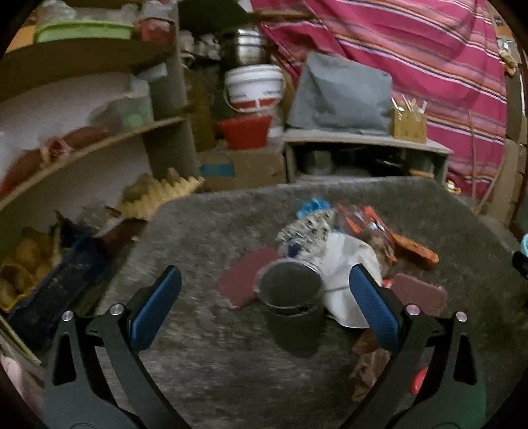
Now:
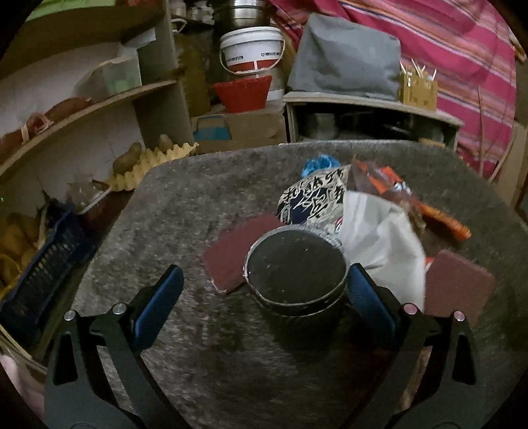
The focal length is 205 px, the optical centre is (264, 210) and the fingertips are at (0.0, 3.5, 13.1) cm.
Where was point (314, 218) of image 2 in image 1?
[305, 253]
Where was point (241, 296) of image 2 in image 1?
[249, 311]
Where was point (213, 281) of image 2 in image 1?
[226, 300]
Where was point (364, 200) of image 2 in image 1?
[343, 239]
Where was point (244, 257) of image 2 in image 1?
[252, 281]
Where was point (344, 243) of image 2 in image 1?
[325, 270]
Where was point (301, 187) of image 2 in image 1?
[296, 227]
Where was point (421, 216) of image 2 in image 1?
[392, 248]
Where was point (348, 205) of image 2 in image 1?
[331, 242]
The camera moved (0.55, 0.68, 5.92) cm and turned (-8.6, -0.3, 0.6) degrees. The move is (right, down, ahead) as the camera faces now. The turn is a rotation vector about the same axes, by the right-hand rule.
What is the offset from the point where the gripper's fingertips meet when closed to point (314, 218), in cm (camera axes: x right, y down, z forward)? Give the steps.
Same point in image 1: (305, 253)
Lens distortion: small
Corrected for the turn = (305, 253) rotated by (8.6, 0.3, -0.6) degrees = (306, 221)
Parallax in x = 306 − 314 = -8 px, too small to triangulate
Estimated depth ≈ 19.0 cm
Right of the camera ≈ 4.8 cm
Down from the camera ≈ 0.7 cm
From the fingertips = (right, down, depth) − fingertips = (4.8, 0.7, 19.0) − (0.0, 3.5, 13.1) = (4.8, -2.8, 5.9) cm
Between the fingers? no
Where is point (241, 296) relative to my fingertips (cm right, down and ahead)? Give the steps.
Same point in image 1: (249, 311)
Lens distortion: too large to triangulate
Estimated depth ≈ 16.4 cm
Right of the camera ≈ -1.9 cm
Down from the camera ≈ 7.4 cm
From the fingertips = (right, down, depth) − fingertips = (-1.9, 7.4, 16.4) − (0.0, 3.5, 13.1) = (-1.9, 3.9, 3.3) cm
Between the fingers? no
